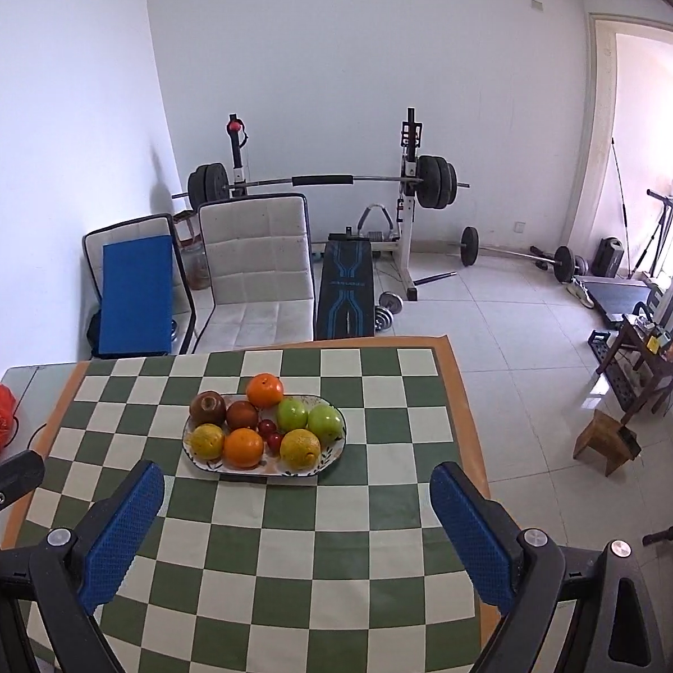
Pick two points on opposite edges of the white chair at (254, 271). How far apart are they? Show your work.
Real span ≈ 39.6 cm
Endpoints: (210, 275), (311, 266)
Apparent span = √((311 - 210)² + (275 - 266)²) = 101 px
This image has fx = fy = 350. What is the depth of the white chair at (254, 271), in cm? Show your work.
Distance from the camera = focal length × real span / apparent span = 350 × 39.6 / 101 = 137.2 cm
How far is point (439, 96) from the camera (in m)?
1.53
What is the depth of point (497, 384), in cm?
151.3
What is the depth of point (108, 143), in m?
1.19
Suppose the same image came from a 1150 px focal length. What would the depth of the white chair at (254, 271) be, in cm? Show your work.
Distance from the camera = focal length × real span / apparent span = 1150 × 39.6 / 101 = 450.9 cm
